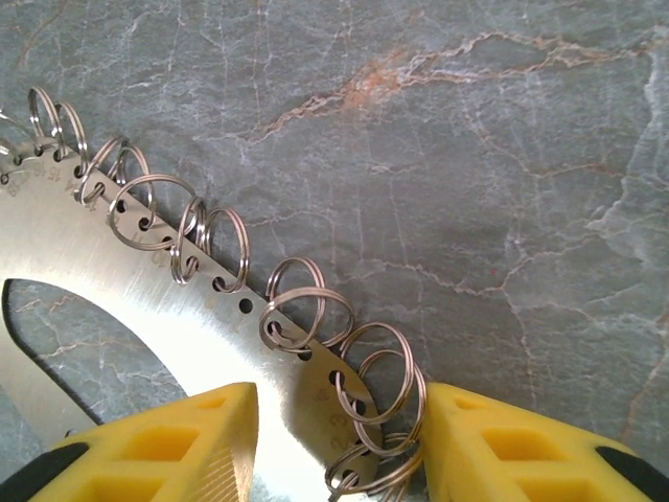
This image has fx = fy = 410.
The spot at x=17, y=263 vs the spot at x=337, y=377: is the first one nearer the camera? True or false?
False.

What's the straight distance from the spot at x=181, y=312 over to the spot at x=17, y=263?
About 67 millimeters.

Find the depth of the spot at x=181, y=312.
About 115 millimeters.

